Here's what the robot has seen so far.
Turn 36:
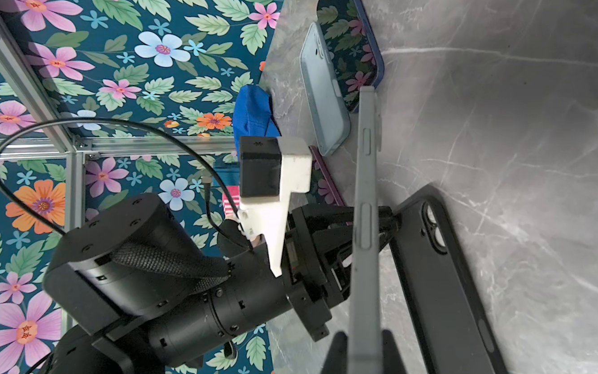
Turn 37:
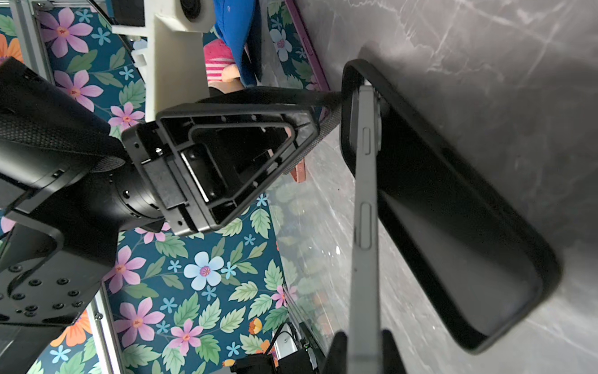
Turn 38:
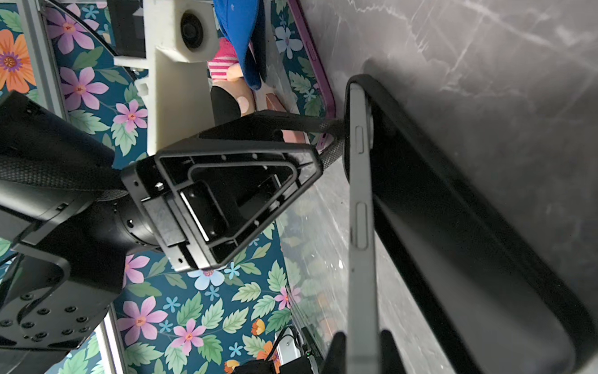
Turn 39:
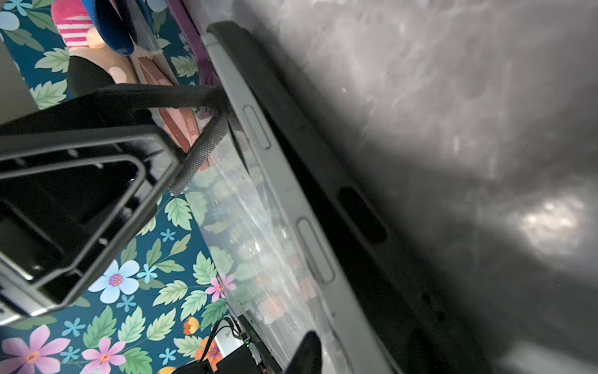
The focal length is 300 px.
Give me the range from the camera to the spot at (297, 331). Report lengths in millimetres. 270 millimeters
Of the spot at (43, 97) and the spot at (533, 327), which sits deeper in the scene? The spot at (43, 97)
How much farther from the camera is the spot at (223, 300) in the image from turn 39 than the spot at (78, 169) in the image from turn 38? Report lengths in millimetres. 643 millimeters
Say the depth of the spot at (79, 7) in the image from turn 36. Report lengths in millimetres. 530 millimeters
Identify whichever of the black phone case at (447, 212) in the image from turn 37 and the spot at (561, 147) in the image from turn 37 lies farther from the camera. The black phone case at (447, 212) in the image from turn 37
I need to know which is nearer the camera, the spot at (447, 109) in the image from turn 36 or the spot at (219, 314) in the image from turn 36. The spot at (447, 109) in the image from turn 36
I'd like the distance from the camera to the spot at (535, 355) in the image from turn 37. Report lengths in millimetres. 103 millimeters
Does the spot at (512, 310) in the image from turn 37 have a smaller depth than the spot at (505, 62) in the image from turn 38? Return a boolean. False
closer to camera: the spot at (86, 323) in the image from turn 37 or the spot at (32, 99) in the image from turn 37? The spot at (32, 99) in the image from turn 37
